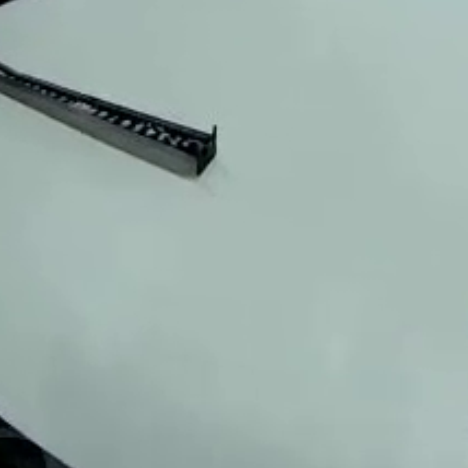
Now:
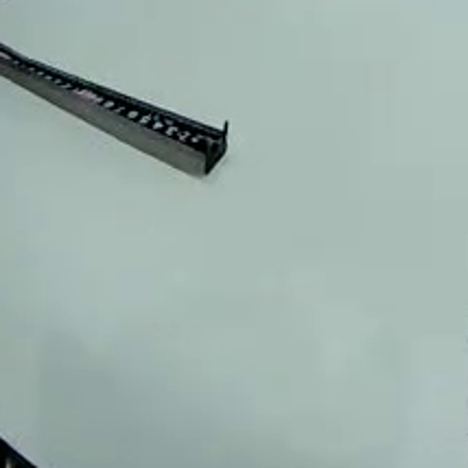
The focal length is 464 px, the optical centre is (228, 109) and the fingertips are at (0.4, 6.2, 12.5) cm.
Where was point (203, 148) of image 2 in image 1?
[194, 152]
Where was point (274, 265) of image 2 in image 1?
[269, 262]
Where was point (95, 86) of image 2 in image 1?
[88, 98]
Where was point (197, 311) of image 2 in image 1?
[198, 307]
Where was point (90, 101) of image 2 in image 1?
[85, 113]
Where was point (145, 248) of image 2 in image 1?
[145, 249]
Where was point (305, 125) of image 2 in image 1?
[292, 129]
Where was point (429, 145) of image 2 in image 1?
[414, 143]
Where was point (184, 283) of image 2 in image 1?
[184, 281]
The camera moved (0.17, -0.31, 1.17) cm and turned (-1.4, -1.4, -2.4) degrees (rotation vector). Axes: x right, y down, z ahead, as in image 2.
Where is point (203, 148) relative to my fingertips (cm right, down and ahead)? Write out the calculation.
Match in image 1: (194, 152)
Lens distortion: small
With the camera's turn undone = (194, 152) rotated by (1.4, 1.4, 2.4) degrees = (204, 139)
Parallax in y = 139 − 148 = -9 px, too small to triangulate
Estimated depth ≈ 26.7 cm
Right of the camera = (x − centre x) × depth / focal length = (203 − 228) × 26.7 / 464 = -1.4 cm
Down from the camera = (y − centre y) × depth / focal length = (148 − 109) × 26.7 / 464 = 2.2 cm
Offset = (right, down, depth) − fingertips = (-1.4, 2.2, 26.7) − (0.4, 6.2, 12.5) = (-1.8, -4.0, 14.2) cm
If I closed now, would that point be between the fingertips? no
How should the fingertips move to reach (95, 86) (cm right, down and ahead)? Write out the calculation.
Match in image 1: (88, 98)
Lens distortion: small
With the camera's turn undone = (88, 98) rotated by (1.4, 1.4, 2.4) degrees = (101, 81)
Parallax in x = 101 − 95 = 6 px, too small to triangulate
Estimated depth ≈ 31.1 cm
Right of the camera ≈ -9.2 cm
Down from the camera ≈ -1.6 cm
Offset = (right, down, depth) − fingertips = (-9.2, -1.6, 31.1) − (0.4, 6.2, 12.5) = (-9.6, -7.8, 18.6) cm
If I closed now, would that point be between the fingertips? no
